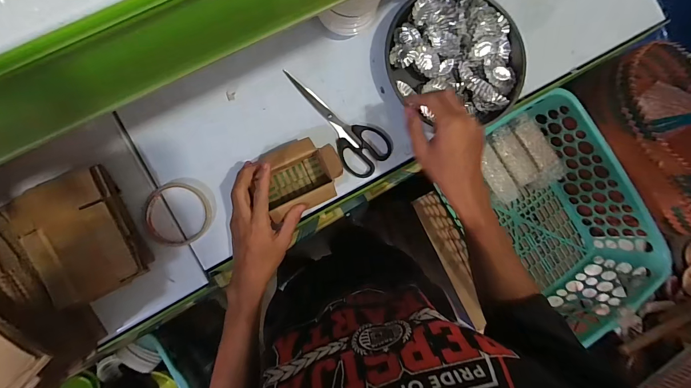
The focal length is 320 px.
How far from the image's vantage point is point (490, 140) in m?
0.672

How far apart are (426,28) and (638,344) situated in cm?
186.7

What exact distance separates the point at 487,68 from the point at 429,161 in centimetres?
21.3

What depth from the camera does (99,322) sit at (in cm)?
43.0

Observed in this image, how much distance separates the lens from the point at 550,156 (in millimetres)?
689

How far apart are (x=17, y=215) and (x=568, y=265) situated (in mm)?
997

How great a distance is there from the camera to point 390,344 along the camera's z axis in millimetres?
316

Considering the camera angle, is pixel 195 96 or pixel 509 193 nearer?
pixel 195 96

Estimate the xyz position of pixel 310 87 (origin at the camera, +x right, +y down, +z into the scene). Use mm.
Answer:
(-52, -161, 478)

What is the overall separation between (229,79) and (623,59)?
2.236 ft

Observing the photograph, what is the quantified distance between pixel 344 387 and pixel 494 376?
0.417 ft

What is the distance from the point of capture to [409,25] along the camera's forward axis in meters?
0.472

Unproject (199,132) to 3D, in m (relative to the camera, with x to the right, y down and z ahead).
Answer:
(-0.207, -0.087, 0.449)

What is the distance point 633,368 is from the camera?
1.448m

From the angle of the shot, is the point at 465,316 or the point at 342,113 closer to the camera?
the point at 342,113

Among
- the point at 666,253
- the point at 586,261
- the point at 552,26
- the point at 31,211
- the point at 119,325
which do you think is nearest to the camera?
the point at 31,211

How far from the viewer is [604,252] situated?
731 millimetres

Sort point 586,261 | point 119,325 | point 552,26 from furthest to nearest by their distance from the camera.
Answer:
point 586,261 > point 552,26 > point 119,325

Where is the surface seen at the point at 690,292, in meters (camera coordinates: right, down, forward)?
(1.676, 0.478, 1.536)

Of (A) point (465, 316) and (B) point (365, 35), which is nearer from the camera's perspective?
(B) point (365, 35)

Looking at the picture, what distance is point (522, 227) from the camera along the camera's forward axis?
739mm

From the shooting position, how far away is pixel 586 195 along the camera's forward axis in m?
0.705

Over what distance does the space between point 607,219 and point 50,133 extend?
902 mm
